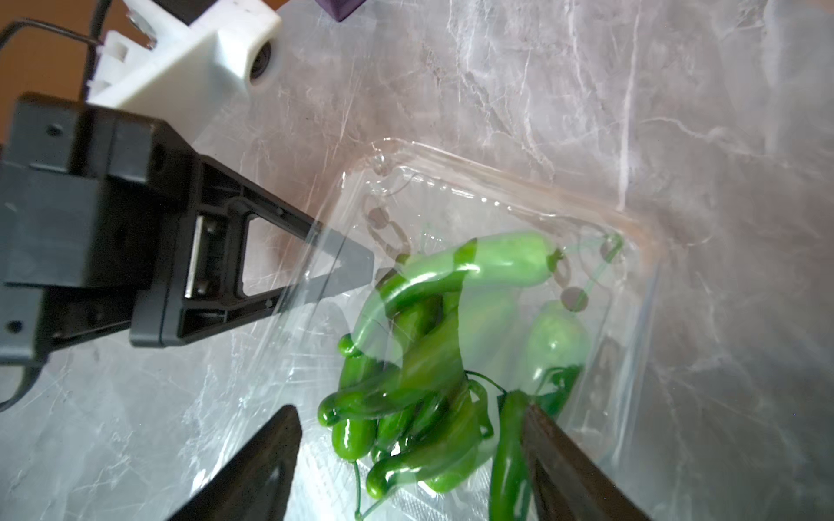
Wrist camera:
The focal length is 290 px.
1. How far left or right should I steer the arm to line up with the container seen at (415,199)?
right by 0.1 inches
2. In the gripper frame, how far must I translate up or down so I'm aligned with the container?
up by 1.1 inches
3. How far in front of the tool tip does the container sit along the gripper's axis, ignoring sideways offset?
approximately 5.4 inches
